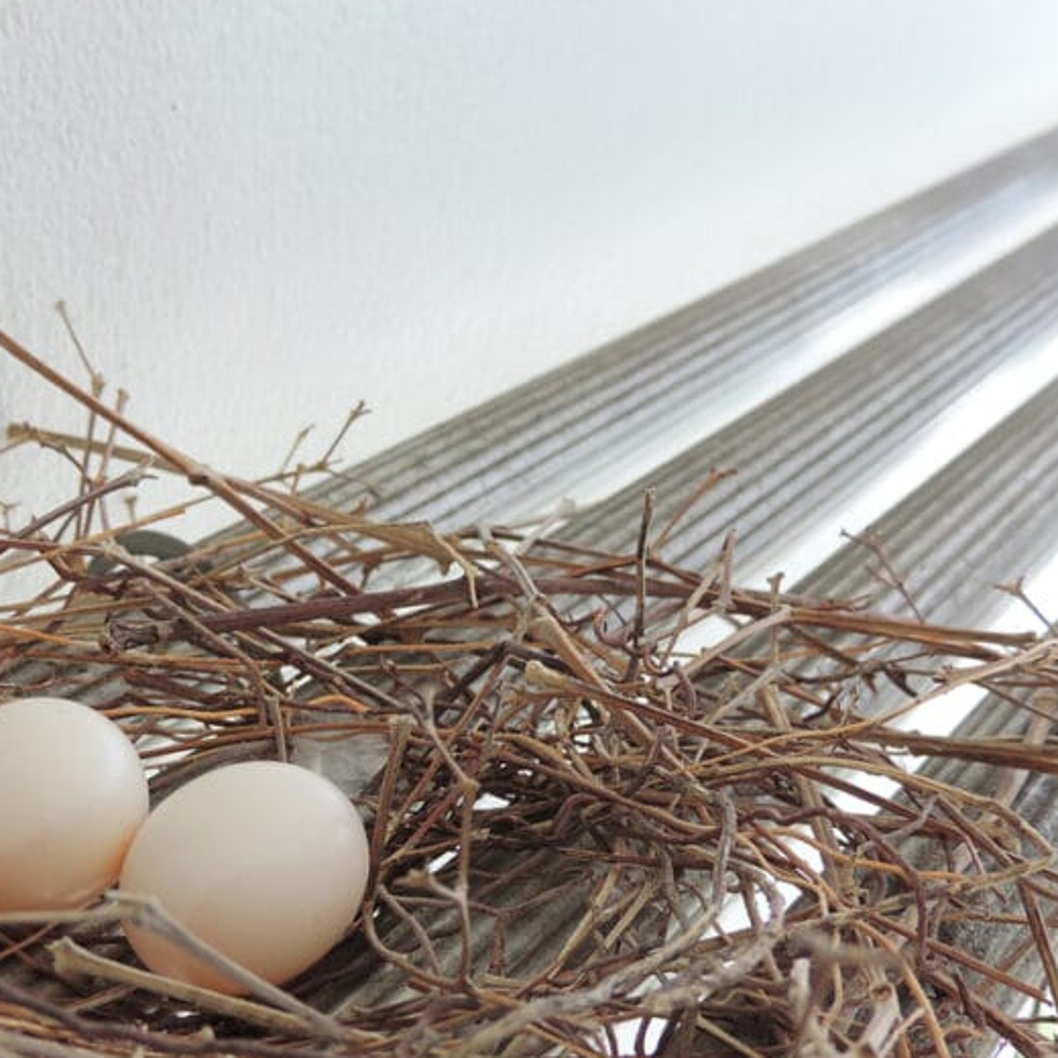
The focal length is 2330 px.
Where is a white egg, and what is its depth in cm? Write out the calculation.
Position in the image: (249, 871)
Edges: (127, 928), (361, 823)
Size in pixels = sqrt((361 - 127)^2 + (928 - 823)^2) = 256 px
Real size ≈ 2.7 cm
Depth = focal length * real size / size in pixels = 2330 * 2.7 / 256 = 24.6 cm
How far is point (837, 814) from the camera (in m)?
0.26
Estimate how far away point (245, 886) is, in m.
0.24
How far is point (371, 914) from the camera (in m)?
0.25
